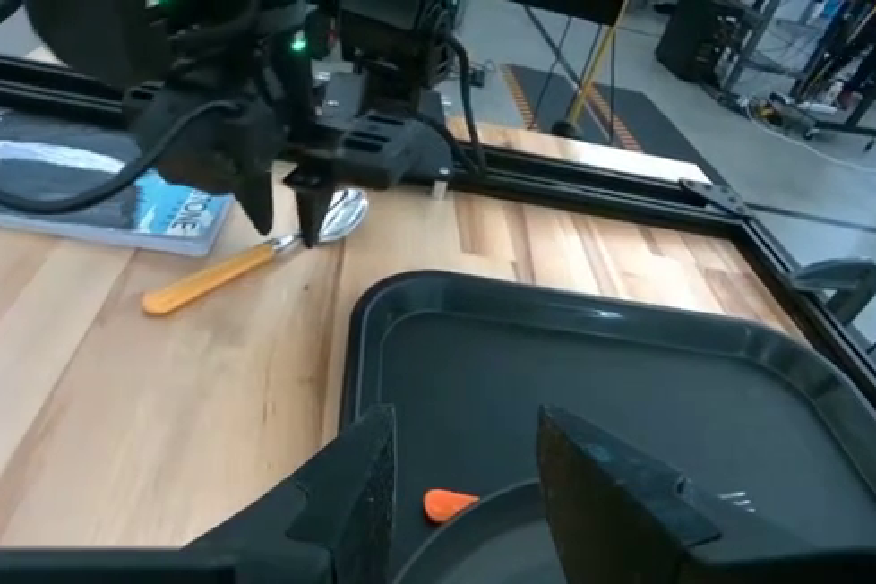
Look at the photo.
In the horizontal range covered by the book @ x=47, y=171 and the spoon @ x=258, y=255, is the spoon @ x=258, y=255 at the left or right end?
right

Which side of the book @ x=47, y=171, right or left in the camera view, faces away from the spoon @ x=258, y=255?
left

